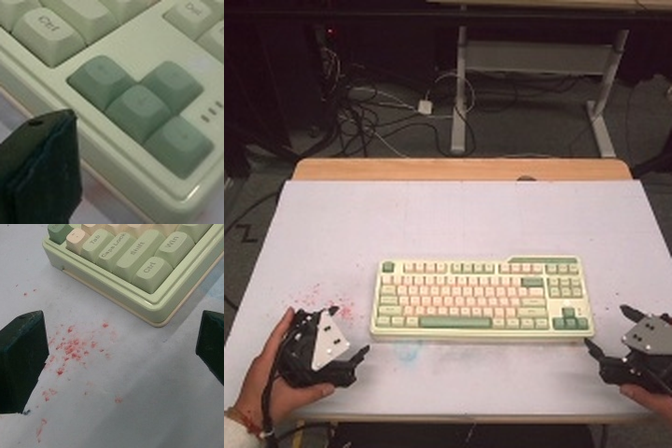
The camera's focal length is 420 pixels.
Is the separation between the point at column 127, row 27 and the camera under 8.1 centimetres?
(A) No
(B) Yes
(A)
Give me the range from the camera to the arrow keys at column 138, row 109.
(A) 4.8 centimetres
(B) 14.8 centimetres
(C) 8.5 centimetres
(B)
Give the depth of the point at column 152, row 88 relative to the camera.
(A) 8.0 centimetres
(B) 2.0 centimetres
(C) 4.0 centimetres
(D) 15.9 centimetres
(D)
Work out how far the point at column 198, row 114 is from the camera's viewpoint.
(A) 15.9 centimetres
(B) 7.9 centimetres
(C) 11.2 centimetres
(A)
